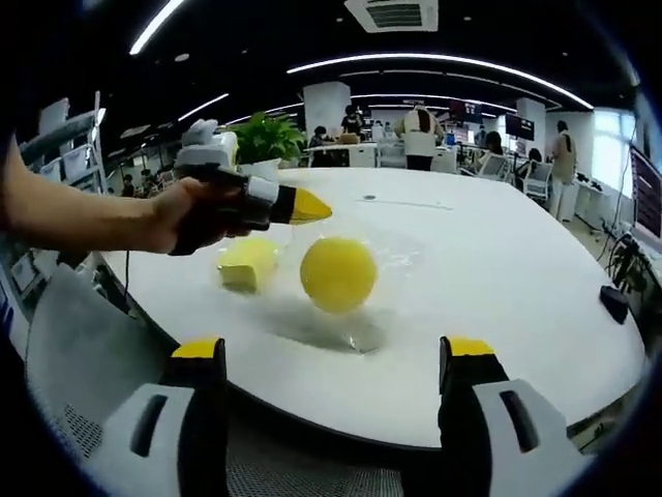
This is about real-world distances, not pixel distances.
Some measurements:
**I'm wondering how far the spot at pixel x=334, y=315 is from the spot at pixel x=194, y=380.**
20.3 centimeters.

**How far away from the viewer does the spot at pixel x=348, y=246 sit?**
23.2 centimeters.

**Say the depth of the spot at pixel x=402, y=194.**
67.3 centimeters.

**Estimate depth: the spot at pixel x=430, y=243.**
38.6 centimeters.

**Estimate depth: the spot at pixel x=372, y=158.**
307.3 centimeters.

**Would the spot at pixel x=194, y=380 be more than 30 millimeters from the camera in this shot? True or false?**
True.

